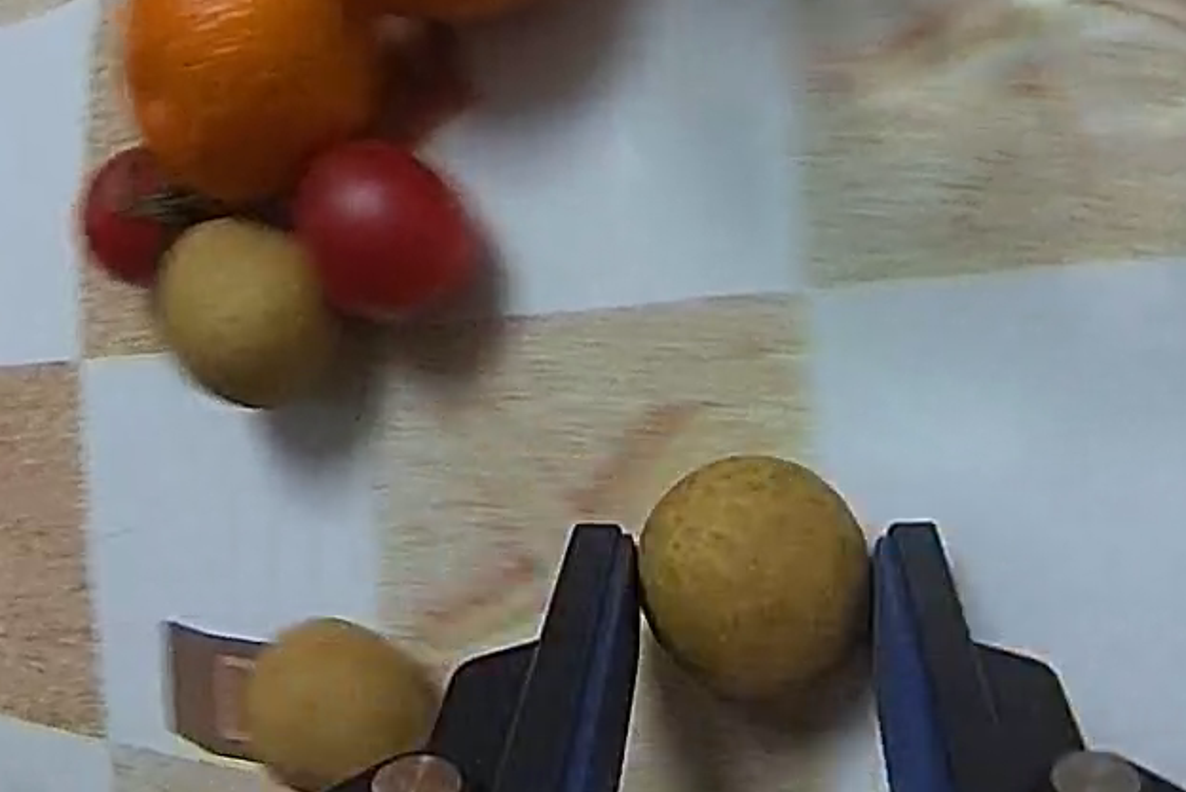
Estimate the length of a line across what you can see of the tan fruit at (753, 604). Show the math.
Actual span: about 2.5 cm
Edge pixels: (753, 456), (753, 696)
Span in the image = 696 - 456 = 240 px
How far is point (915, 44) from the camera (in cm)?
13.4
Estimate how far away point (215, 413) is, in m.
0.16
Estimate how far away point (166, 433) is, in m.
0.17
